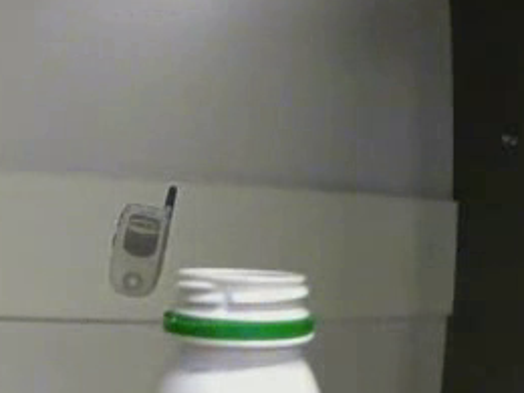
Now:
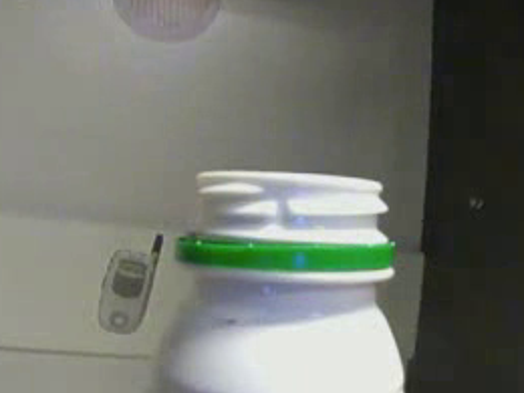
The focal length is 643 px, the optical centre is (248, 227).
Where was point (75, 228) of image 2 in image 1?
[81, 184]
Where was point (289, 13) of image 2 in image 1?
out of view
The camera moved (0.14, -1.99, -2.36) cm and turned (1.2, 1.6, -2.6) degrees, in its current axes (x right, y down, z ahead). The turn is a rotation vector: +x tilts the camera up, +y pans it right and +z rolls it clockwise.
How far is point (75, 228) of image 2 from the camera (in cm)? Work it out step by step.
In image 1: (81, 184)
Lens distortion: too large to triangulate
Depth by eye ≈ 31.8 cm
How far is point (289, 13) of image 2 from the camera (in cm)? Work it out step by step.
In image 1: out of view, so can't triangulate
Depth by eye ≈ 37.0 cm
